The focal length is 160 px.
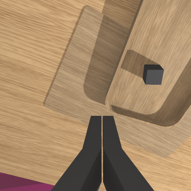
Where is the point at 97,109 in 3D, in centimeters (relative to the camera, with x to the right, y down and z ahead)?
(0.6, 3.8, 44.0)

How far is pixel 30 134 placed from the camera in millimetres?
504

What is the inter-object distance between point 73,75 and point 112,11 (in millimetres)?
166

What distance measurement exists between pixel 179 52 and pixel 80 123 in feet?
1.024

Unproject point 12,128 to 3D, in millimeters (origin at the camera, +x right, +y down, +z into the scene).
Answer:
(-247, 100, 498)

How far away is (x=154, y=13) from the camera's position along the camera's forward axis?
31.6 centimetres

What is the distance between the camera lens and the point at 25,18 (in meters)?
0.344

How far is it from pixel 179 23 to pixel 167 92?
0.156 metres

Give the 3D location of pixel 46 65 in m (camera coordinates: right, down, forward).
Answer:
(-0.115, -0.072, 0.391)

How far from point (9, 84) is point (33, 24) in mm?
167

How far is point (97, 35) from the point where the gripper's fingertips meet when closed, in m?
0.300

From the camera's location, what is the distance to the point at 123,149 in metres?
0.509

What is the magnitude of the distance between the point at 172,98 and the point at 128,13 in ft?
0.754

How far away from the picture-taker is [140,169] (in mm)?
549

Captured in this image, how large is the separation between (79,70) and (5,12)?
0.617 feet

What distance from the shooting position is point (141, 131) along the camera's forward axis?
0.466m

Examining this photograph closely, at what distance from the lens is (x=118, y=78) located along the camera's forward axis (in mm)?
389

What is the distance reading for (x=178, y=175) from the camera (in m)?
0.553

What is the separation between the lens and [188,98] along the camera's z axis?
396 mm
